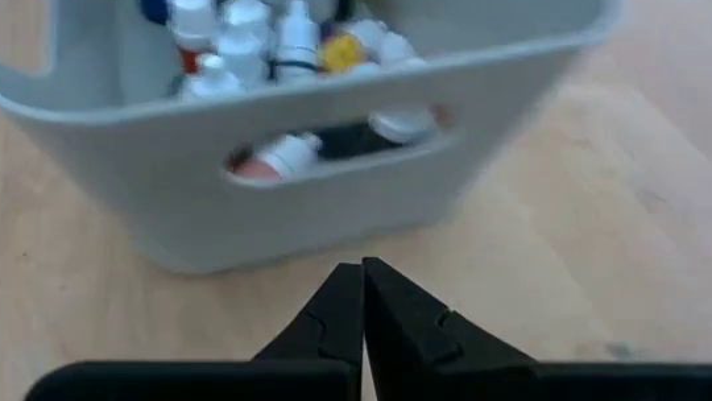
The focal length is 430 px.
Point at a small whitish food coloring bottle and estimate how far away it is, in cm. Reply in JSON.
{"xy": [298, 30], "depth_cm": 15.5}
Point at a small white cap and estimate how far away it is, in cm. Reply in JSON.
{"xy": [394, 52], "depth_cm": 17.1}
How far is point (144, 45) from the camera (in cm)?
19.9
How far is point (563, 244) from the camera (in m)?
0.16
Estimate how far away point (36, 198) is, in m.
0.16
